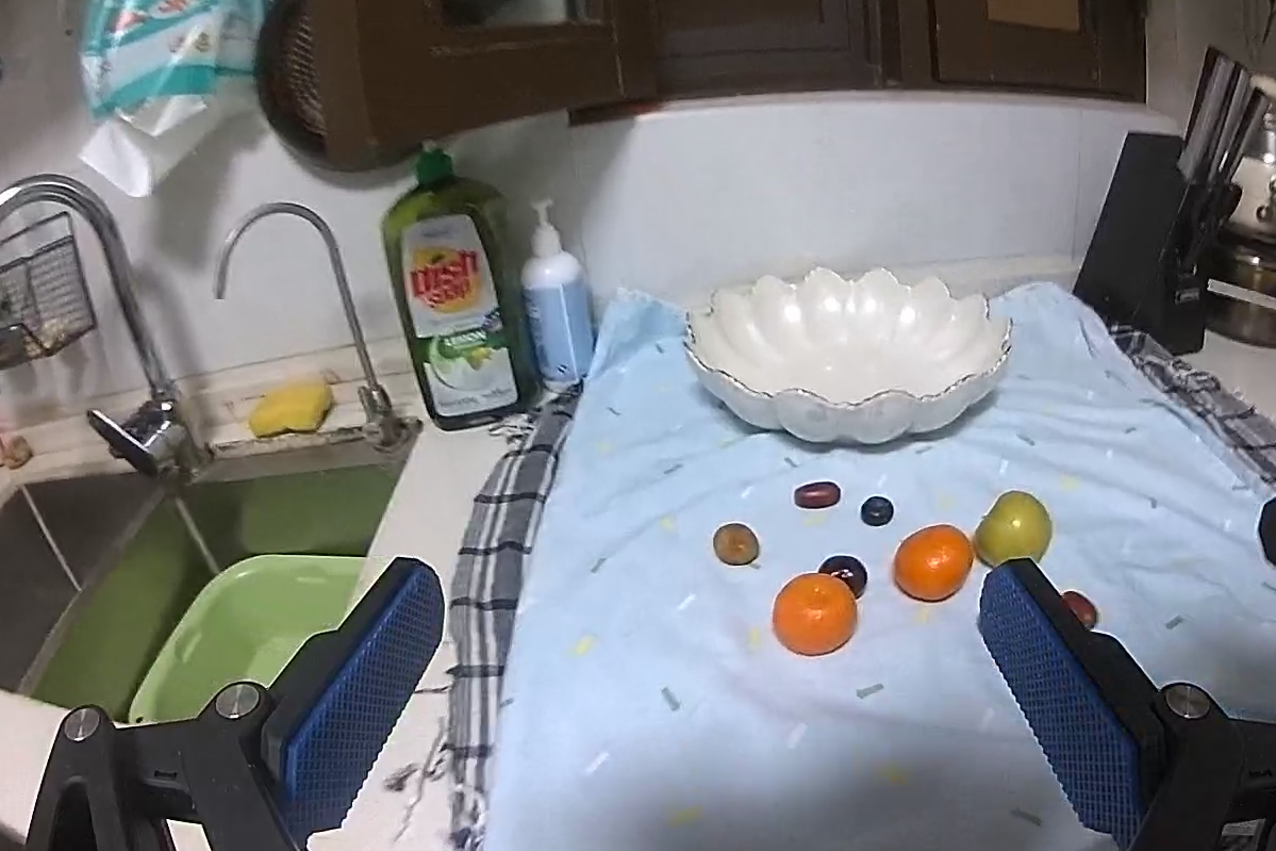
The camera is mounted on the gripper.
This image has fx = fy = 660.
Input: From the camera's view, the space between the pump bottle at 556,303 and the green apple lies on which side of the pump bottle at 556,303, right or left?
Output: Right
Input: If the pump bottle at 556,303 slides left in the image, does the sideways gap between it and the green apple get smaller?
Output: No
